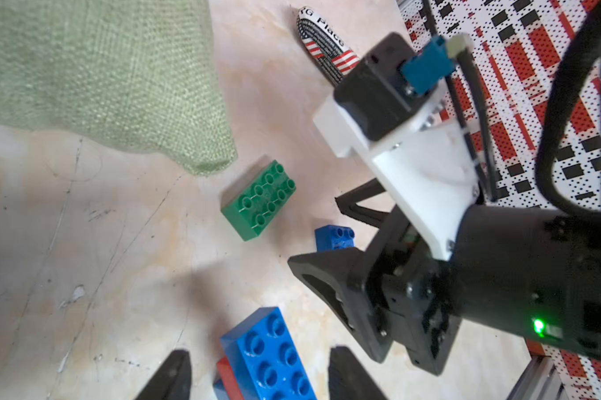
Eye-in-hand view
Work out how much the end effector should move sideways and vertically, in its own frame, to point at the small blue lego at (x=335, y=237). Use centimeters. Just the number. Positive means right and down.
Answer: 7.1, 6.8
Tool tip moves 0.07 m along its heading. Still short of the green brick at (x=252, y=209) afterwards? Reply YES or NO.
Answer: YES
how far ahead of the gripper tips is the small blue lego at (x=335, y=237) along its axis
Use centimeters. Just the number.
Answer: 16.6
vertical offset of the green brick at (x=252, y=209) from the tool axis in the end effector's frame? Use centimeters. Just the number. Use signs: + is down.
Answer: 2.6
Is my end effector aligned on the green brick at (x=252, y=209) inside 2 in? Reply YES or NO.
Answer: YES
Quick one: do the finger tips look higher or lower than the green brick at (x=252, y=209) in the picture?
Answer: lower
